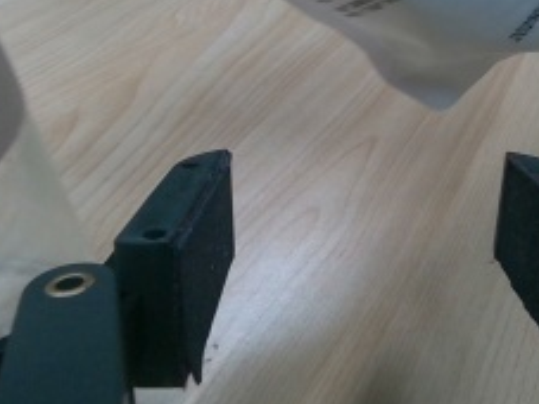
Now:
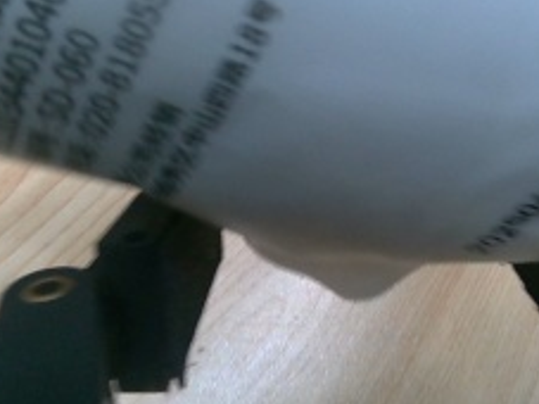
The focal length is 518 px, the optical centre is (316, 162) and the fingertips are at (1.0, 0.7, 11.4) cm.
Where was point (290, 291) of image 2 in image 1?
[324, 201]
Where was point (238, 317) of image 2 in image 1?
[277, 227]
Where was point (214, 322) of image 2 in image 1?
[254, 238]
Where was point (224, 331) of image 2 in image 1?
[262, 245]
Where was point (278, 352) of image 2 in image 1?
[302, 267]
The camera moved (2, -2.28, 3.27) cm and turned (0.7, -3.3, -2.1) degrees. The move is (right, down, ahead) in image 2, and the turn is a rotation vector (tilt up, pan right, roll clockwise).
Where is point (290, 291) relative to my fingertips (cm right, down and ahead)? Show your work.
Same point in image 1: (324, 201)
Lens distortion: small
With the camera's turn undone = (324, 201) rotated by (-0.7, 3.3, 2.1) degrees = (352, 208)
Shift in y = 208 - 291 = -83 px
Pixels from centre = 208 - 162 = 46 px
Depth = (focal length · move down - pixels from centre · move ahead) / shift = (518 · (-2.28) - 46 · 3.27) / (-83) = (-1181.04 - 150.42) / (-83) = -1331.46 / (-83) = 16.0 cm
Right of the camera = (x - centre x) · depth / focal length = (290 - 316) · 16.0 / 518 = -0.8 cm
Down from the camera = (y - centre y) · depth / focal length = (291 - 162) · 16.0 / 518 = 4.0 cm
From the fingertips = (right, down, depth) - fingertips = (-0.8, 4.0, 16.0) - (1.0, 0.7, 11.4) = (-1.8, 3.3, 4.6) cm
Would the fingertips close on that exact spot? no
